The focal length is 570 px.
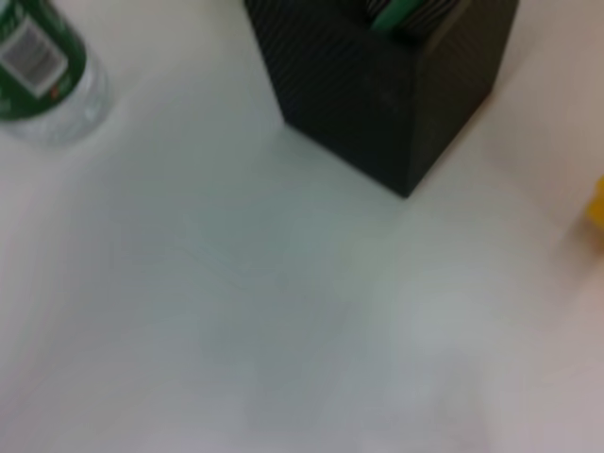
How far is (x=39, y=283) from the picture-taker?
25.4 centimetres

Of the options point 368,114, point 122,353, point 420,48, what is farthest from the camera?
point 122,353

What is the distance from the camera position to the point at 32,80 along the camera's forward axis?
9.12 inches

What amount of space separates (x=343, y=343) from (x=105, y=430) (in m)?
0.100

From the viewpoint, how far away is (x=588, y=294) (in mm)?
222

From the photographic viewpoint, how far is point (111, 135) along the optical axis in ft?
0.906

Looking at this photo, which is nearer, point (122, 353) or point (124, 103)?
point (122, 353)

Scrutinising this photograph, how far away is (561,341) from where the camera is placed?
21.8cm

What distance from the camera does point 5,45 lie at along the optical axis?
0.699 ft

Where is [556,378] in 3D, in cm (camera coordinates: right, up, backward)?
(9.2, -5.6, -21.3)

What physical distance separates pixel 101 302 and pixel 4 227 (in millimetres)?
63

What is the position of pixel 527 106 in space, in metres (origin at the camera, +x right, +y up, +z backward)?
(0.096, 0.054, -0.254)

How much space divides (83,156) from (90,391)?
0.360 feet

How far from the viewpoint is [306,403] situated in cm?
22.2

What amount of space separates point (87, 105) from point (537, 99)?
0.203 meters

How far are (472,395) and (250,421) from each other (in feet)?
0.278

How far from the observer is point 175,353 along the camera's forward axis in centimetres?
23.5

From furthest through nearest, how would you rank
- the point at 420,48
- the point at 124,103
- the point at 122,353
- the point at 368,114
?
the point at 124,103
the point at 122,353
the point at 368,114
the point at 420,48

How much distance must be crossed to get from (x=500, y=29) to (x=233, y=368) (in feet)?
0.529

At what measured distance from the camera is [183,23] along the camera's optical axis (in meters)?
0.293

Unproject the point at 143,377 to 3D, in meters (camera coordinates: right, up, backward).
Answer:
(-0.067, -0.061, -0.233)

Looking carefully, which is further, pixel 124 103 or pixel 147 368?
pixel 124 103
